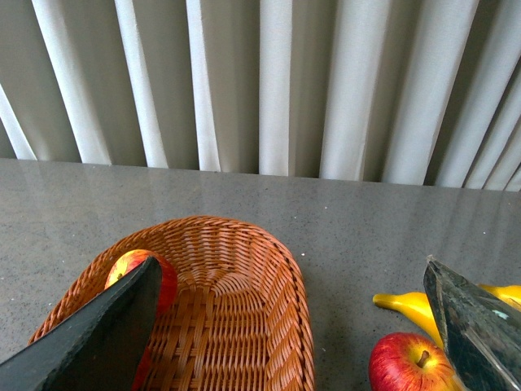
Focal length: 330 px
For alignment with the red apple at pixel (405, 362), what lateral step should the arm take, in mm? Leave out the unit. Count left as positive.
-113
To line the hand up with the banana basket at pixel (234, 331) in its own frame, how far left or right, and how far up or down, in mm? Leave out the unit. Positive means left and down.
[35, 221]
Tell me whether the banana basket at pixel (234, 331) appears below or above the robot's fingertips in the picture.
Below
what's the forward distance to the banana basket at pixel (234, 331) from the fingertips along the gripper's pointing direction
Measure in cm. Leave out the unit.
14.9
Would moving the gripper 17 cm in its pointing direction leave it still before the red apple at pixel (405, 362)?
Nope
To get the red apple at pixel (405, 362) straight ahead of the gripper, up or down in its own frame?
down
